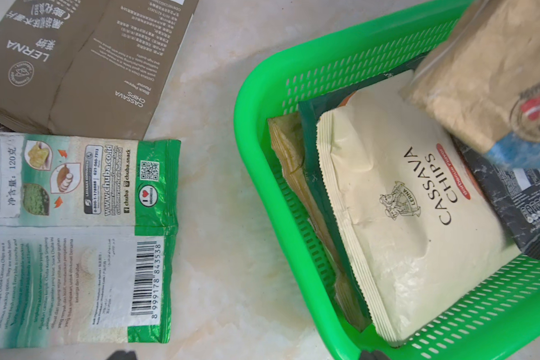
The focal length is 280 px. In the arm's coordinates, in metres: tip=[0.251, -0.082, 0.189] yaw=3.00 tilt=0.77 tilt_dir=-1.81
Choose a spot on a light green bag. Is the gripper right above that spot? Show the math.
Light green bag: pixel (7, 240)
Spot straight below the gripper: (220, 312)
Gap right in the image ~ -0.194 m
Gap up in the image ~ 0.060 m
Image right, in the arm's axes = (cos(yaw), sin(yaw)) = (cos(3.00), sin(3.00)) = (-0.990, 0.141)
Image up, in the arm's axes = (-sin(yaw), cos(yaw)) = (-0.141, -0.990)
Move = gap right * image right + gap up * image up = -0.194 * (-0.990, 0.141) + 0.060 * (-0.141, -0.990) = (0.184, -0.087) m
Target = tip + move = (0.251, -0.082) + (0.184, -0.087) = (0.435, -0.169) m
Length of the move = sqrt(0.184**2 + (-0.087)**2) = 0.204 m
Lined up (within 0.02 m)? 0.204 >= 0.02, so no
